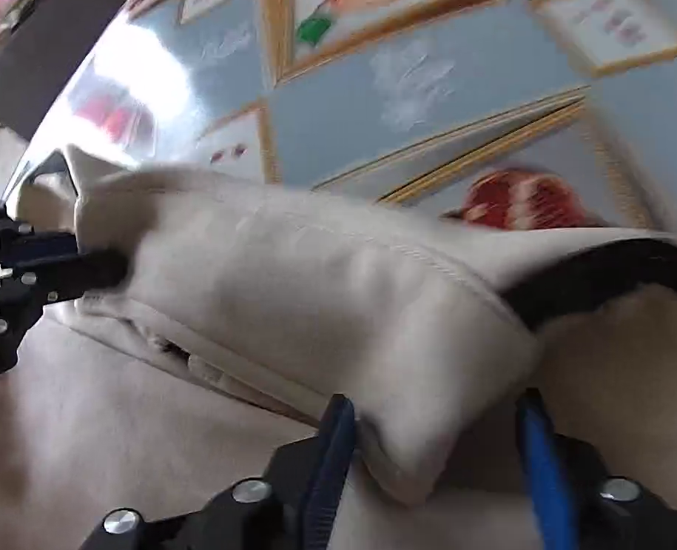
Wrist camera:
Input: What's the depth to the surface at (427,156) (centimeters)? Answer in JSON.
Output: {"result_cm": 18.1}
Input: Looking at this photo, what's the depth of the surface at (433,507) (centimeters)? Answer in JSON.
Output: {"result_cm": 11.0}
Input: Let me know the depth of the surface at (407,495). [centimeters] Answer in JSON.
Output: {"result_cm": 11.2}
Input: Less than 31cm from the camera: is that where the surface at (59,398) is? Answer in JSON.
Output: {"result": true}
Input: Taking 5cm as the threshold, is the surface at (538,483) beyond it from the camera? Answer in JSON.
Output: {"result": true}
